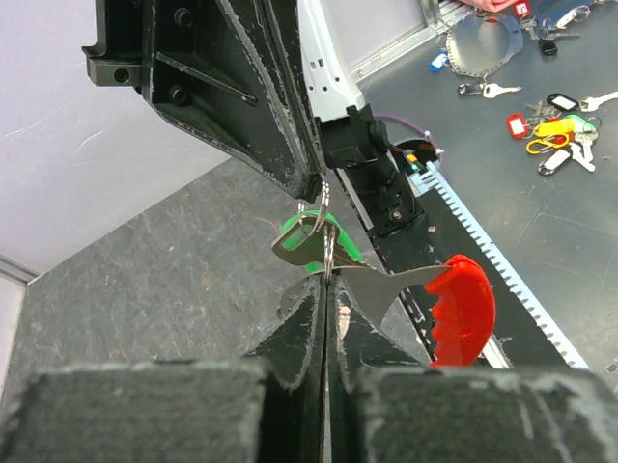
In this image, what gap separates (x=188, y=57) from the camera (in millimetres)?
168

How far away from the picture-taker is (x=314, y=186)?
0.498 ft

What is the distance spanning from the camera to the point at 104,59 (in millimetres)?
169

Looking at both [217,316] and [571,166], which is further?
[217,316]

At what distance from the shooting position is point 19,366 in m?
0.786

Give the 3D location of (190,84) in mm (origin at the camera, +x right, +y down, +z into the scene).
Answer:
(-49, -61, 176)

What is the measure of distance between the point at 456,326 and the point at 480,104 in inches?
21.12

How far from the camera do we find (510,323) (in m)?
0.436

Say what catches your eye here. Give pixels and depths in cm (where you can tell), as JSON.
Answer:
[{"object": "red tag", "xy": [463, 309], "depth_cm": 17.6}, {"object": "green-headed key", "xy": [341, 246]}, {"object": "keyring", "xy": [326, 217]}]

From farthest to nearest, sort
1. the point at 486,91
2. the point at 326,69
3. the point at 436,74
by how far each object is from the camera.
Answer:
the point at 436,74 > the point at 486,91 > the point at 326,69

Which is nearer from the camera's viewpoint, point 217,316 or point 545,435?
point 545,435

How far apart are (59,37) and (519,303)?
756 millimetres

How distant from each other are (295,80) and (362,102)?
38.5 cm

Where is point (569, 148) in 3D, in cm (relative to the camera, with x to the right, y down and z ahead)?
(33.2, -10.7, 51.1)

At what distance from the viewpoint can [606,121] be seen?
0.512 m

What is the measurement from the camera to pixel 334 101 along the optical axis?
1.641 feet

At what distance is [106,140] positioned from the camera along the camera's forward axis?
80.0cm

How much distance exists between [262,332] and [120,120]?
484mm
